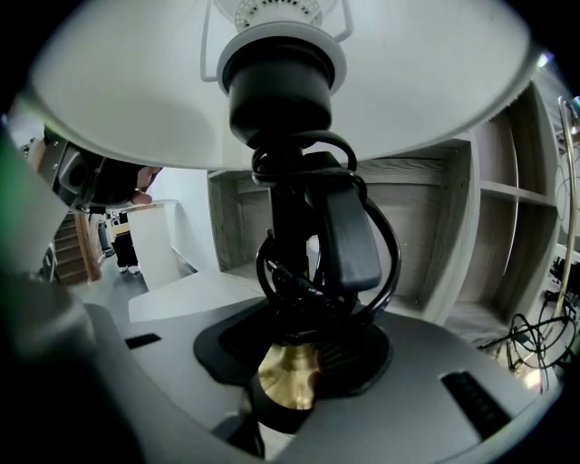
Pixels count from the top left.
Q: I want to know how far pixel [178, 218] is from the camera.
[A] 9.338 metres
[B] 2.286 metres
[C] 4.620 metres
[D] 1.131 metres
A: D
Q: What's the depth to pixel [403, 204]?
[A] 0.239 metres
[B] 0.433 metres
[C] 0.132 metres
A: A
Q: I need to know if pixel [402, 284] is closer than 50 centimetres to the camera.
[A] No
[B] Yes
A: B
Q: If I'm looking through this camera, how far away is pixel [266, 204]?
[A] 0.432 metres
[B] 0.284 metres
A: A
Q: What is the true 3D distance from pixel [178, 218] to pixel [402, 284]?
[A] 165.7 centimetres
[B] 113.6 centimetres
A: A
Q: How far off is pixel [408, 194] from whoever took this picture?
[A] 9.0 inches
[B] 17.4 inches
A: A
